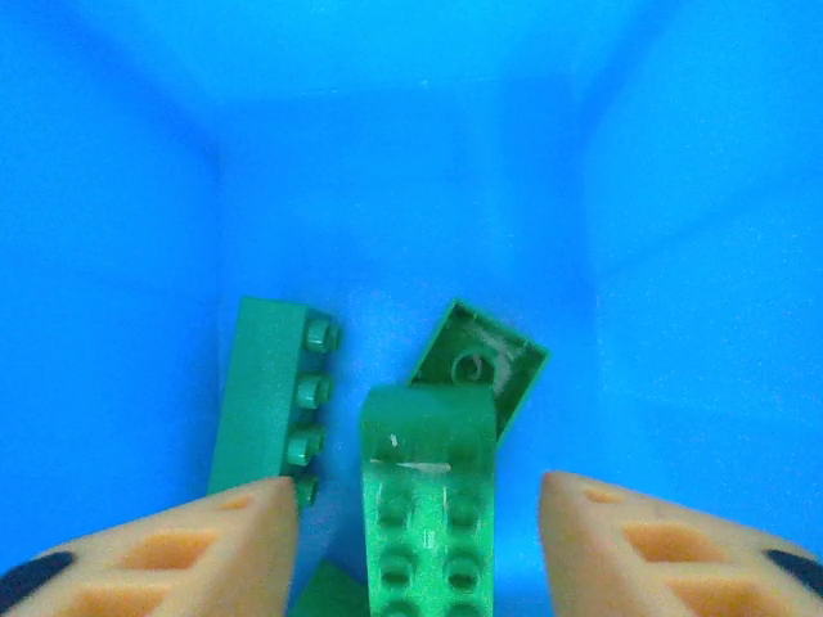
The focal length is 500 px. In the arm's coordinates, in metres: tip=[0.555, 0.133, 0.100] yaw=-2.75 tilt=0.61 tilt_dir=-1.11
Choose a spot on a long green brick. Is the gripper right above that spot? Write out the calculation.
Long green brick: pixel (427, 501)
Spot straight below the gripper: (420, 492)
Offset right in the picture ≈ 0.001 m
Offset up in the picture ≈ -0.003 m
Picture right, in the arm's axes = (cos(yaw), sin(yaw)) = (cos(-2.75), sin(-2.75)) = (-0.924, -0.382)
Picture up, in the arm's axes = (-sin(yaw), cos(yaw)) = (0.382, -0.924)
Move = offset right · picture right + offset up · picture up = 0.001 · (-0.924, -0.382) + (-0.003) · (0.382, -0.924) = (-0.002, 0.002) m
New position = tip + move = (0.555, 0.133) + (-0.002, 0.002) = (0.553, 0.135) m
Length of the move = √((-0.002)² + 0.002²) = 0.003 m
Lined up (within 0.02 m)? 0.003 < 0.02, so yes
